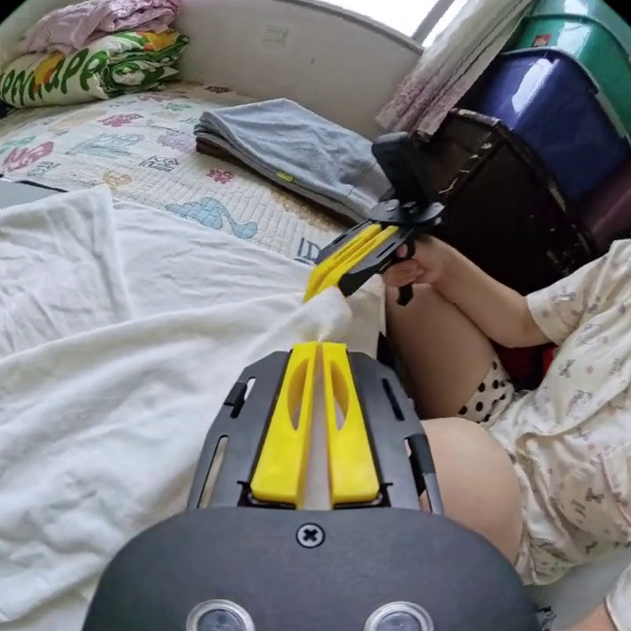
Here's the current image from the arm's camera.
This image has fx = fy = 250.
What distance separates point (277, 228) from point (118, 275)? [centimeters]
About 36cm.

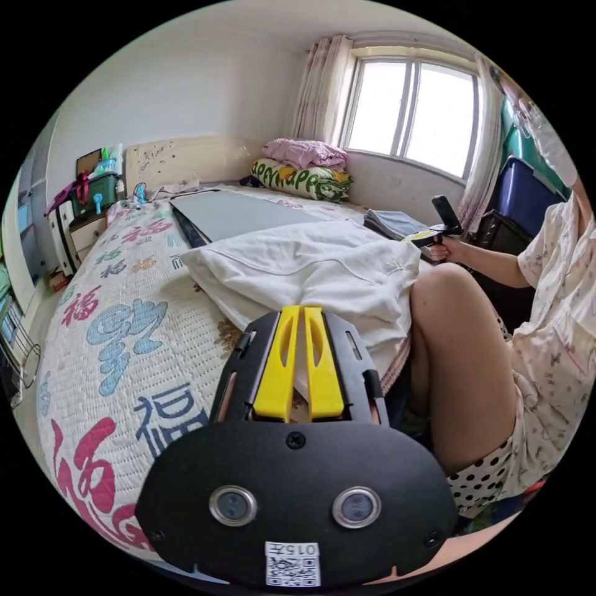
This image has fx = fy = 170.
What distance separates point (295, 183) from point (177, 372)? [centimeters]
About 237cm.

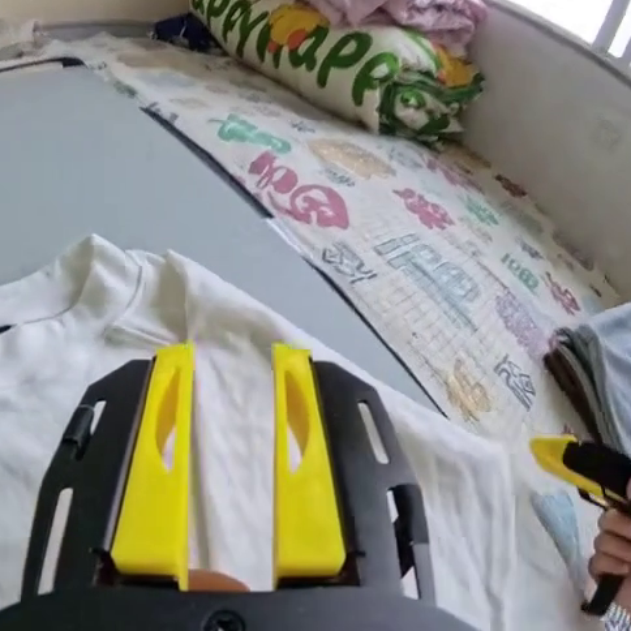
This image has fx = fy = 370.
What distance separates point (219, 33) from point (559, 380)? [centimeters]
About 211cm.

